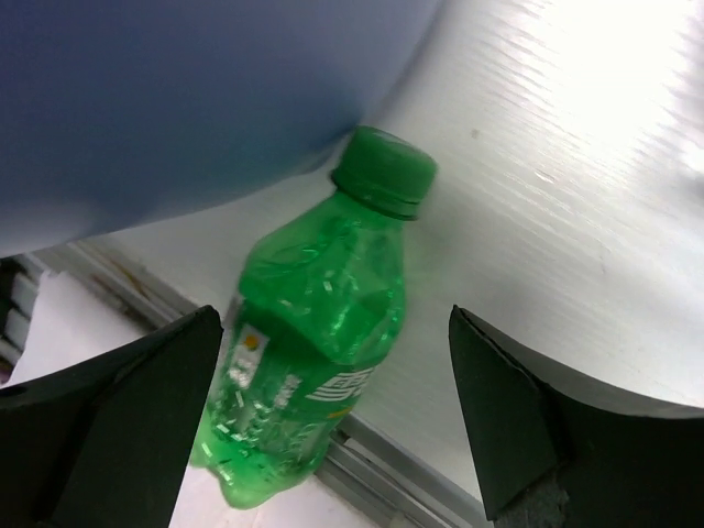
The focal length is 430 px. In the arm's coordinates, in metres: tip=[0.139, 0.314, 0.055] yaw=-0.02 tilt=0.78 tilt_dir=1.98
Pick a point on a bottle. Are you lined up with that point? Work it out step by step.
Bottle: at (319, 319)
Spot straight below the gripper: (334, 318)
Offset right in the image ≈ 0.001 m
Offset up in the image ≈ 0.004 m
Image right, in the arm's axes = (cos(yaw), sin(yaw)) = (cos(-0.02), sin(-0.02)) = (1.000, -0.020)
Image up, in the arm's axes = (-sin(yaw), cos(yaw)) = (0.020, 1.000)
Move = offset right × image right + offset up × image up = 0.001 × (1.000, -0.020) + 0.004 × (0.020, 1.000) = (0.001, 0.004) m
Goal = tip + move = (0.139, 0.314) + (0.001, 0.004) = (0.140, 0.318) m
Distance to move = √(0.001² + 0.004²) = 0.004 m
Lined up (within 0.02 m)? 0.004 < 0.02, so yes
